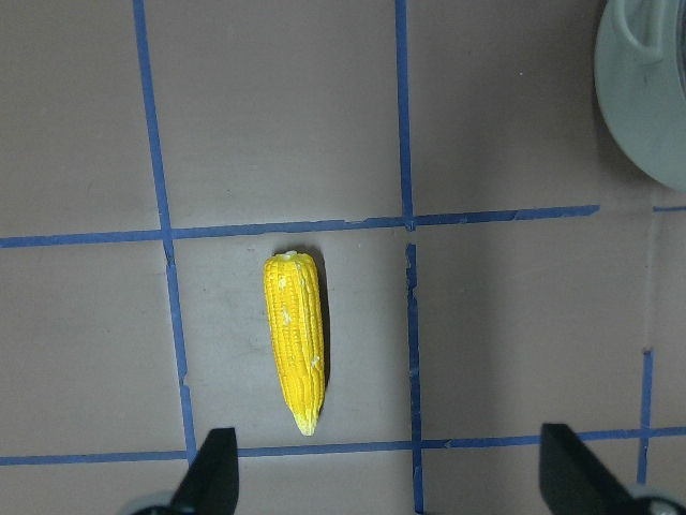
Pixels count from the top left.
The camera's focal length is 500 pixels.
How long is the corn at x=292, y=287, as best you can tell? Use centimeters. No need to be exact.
About 19 cm, I think.
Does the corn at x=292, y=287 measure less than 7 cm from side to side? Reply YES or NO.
YES
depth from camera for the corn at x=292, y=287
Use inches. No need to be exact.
I'd say 18 in.
